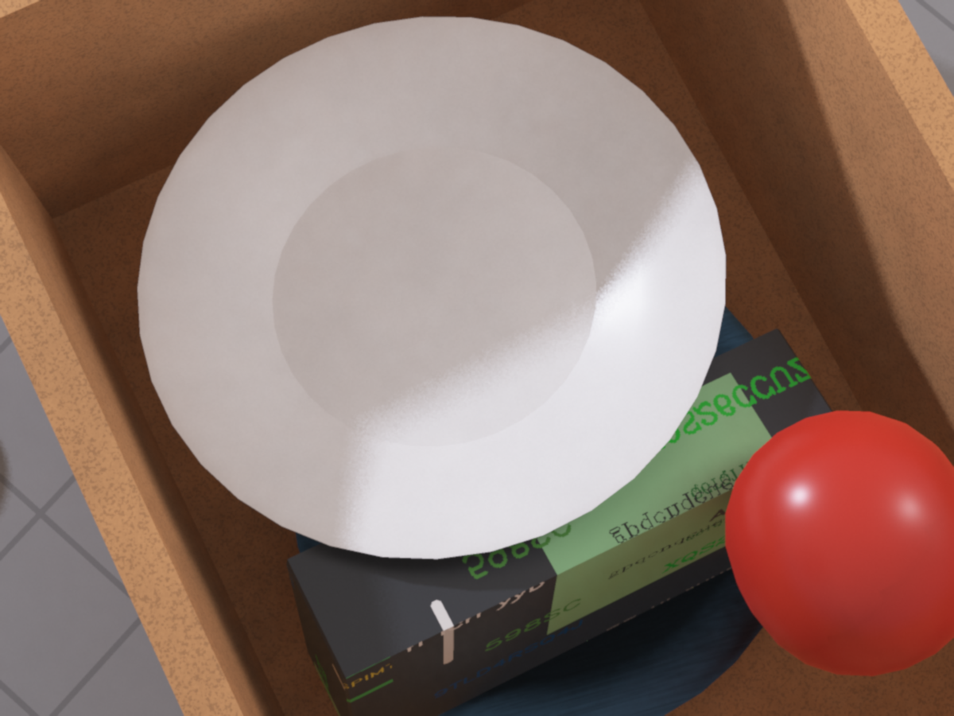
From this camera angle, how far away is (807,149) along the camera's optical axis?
1.898 ft

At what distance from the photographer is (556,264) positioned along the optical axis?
0.553 m

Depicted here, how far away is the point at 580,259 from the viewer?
553mm

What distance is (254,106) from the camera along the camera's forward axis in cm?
56.4

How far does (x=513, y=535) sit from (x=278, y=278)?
11.6 centimetres

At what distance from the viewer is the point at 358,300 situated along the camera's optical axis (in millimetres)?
553

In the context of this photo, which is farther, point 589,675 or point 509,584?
point 589,675

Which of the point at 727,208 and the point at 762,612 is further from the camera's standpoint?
the point at 727,208

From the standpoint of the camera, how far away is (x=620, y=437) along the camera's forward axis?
519mm

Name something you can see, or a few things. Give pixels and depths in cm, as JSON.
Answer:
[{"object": "box", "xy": [554, 577], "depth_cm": 51.4}]

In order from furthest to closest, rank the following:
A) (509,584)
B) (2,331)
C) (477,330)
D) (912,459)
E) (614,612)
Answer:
(2,331) → (614,612) → (477,330) → (509,584) → (912,459)

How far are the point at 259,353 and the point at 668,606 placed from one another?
0.176m

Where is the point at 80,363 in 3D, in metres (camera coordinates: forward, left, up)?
(0.470, 0.105, -0.002)

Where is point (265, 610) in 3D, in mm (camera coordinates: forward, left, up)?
(622, 74, -88)

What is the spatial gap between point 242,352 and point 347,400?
36 millimetres

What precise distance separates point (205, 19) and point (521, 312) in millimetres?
133

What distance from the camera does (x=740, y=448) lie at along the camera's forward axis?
530 millimetres

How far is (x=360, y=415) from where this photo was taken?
0.539m
